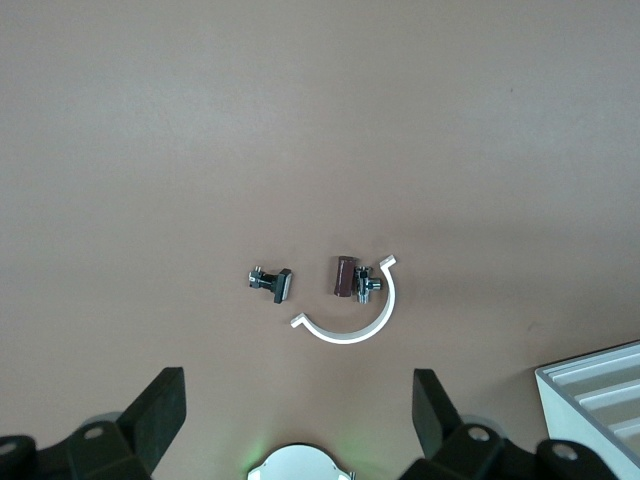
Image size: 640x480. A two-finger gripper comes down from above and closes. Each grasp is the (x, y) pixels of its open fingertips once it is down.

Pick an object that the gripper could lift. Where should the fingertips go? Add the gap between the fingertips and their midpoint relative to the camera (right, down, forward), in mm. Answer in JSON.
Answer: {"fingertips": [[346, 321], [367, 347]], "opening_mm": 59, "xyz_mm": [57, 151, 650]}

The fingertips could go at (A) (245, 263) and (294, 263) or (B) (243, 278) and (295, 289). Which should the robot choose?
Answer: B

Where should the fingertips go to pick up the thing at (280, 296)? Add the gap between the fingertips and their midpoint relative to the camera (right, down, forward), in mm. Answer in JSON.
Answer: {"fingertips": [[267, 266], [278, 306]], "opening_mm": 69, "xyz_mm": [-82, 68, 629]}

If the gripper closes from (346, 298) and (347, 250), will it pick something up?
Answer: Yes

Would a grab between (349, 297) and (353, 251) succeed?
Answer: Yes

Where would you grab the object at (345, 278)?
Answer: [[331, 266], [374, 296]]

